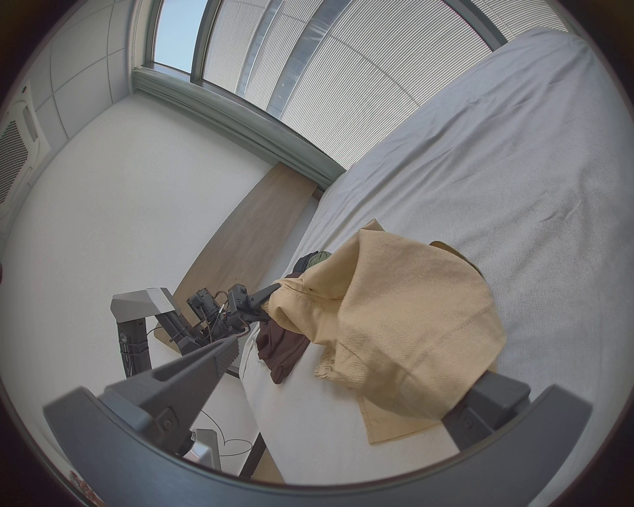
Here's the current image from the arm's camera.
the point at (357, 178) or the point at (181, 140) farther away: the point at (181, 140)
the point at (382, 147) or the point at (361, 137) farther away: the point at (361, 137)
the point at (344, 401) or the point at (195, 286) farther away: the point at (195, 286)
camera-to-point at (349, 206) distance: 68 cm
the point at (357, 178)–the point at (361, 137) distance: 51 cm
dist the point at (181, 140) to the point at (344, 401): 183 cm
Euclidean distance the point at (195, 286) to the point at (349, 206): 89 cm
